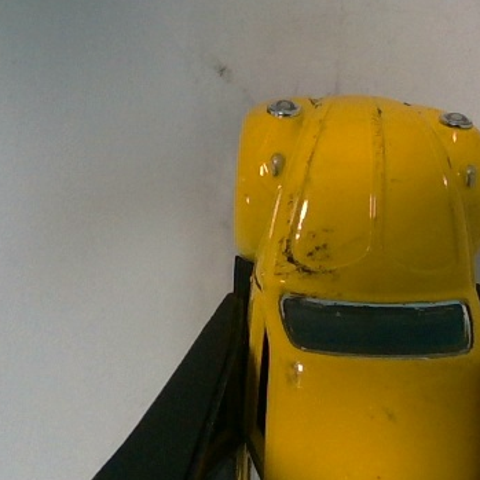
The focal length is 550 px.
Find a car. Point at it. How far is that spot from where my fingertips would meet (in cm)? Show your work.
Where the fingertips would meet: at (325, 308), depth ≈ 10.0 cm
Car: at (366, 193), depth ≈ 8.2 cm
Forward = object depth - fingertip depth = 8.2 - 10.0 = -1.8 cm
Right of the fingertips ≈ 0.5 cm
Down from the fingertips ≈ -2.1 cm
Total distance = √(forward² + right² + down²) = √((-1.8)² + 0.5² + (-2.1)²) = 2.8 cm
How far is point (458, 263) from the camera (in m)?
0.085
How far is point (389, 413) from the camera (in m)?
0.073
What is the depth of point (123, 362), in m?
0.110
